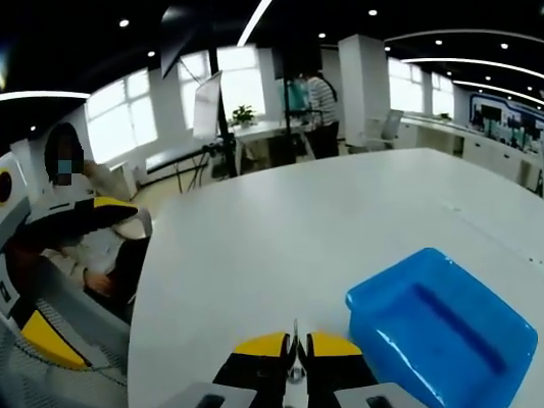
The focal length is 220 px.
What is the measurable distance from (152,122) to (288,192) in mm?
4387

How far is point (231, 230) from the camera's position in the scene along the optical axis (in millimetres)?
382

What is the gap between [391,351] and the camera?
0.10 m

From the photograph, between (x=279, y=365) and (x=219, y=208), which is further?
(x=219, y=208)

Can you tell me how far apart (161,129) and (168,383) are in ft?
15.04

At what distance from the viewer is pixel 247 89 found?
3.96m

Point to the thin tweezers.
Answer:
(296, 329)

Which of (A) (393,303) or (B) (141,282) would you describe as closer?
(A) (393,303)

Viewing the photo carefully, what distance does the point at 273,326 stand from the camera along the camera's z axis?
19.2cm

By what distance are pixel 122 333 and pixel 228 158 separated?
0.75 m

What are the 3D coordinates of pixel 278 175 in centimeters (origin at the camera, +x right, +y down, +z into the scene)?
(1.7, -8.1, 62.4)

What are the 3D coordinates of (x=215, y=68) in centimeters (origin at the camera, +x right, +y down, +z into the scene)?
(-22.4, -51.7, 68.8)

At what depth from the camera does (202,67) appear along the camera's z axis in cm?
352.2

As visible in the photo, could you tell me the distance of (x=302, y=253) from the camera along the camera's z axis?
0.960ft

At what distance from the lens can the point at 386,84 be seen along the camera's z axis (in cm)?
332.1

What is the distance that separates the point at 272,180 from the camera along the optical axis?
1.955ft

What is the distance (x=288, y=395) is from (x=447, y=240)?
31.6 cm

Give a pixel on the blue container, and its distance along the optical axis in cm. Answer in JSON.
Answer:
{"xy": [440, 341], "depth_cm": 12.5}

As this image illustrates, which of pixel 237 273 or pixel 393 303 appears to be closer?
pixel 393 303
